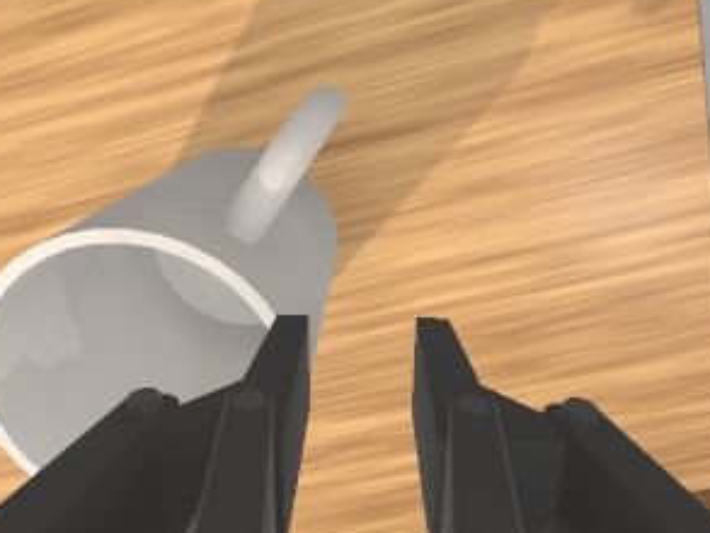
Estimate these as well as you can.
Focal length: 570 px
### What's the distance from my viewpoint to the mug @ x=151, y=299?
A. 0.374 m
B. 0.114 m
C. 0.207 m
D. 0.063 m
C

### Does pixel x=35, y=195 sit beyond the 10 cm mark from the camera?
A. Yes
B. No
A

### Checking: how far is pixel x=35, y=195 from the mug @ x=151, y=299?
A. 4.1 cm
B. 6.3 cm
B

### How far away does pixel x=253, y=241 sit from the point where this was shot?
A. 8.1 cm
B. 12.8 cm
B

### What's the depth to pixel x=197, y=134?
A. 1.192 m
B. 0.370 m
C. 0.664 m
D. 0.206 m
D

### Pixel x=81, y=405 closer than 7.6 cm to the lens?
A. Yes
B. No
B

